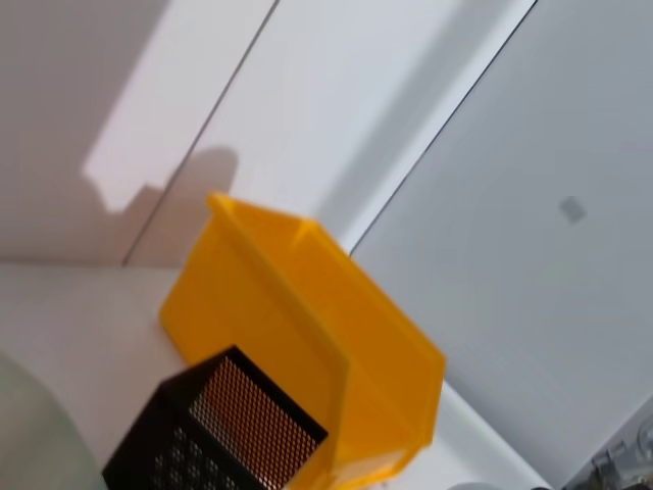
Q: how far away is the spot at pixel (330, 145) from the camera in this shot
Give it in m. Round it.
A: Around 0.67 metres.
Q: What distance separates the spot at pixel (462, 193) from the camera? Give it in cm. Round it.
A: Around 81 centimetres.
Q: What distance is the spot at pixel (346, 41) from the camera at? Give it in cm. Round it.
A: Around 57 centimetres.
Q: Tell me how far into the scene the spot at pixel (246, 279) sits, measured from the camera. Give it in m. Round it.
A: Around 0.45 metres.
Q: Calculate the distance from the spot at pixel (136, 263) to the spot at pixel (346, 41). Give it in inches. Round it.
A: Around 11 inches.
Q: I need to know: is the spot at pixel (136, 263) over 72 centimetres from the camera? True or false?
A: False.
